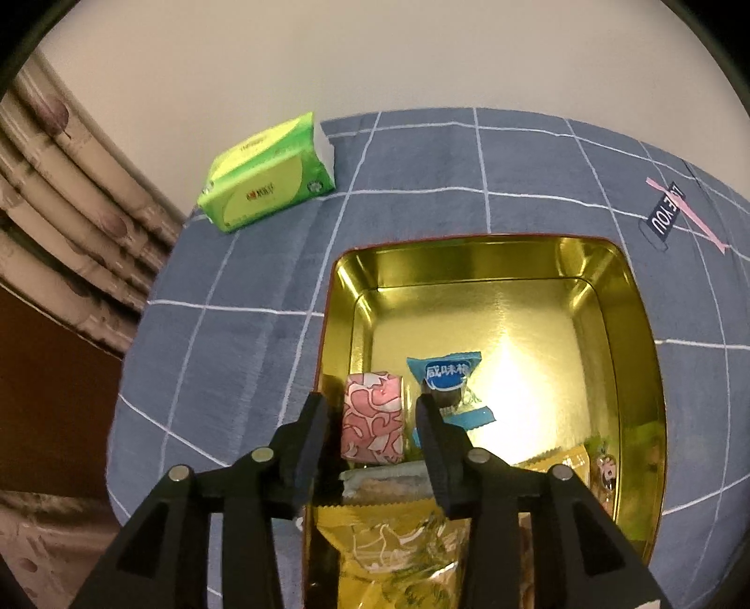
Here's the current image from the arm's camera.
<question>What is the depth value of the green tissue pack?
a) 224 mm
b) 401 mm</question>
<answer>a) 224 mm</answer>
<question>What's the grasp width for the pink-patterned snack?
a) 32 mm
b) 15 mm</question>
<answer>a) 32 mm</answer>
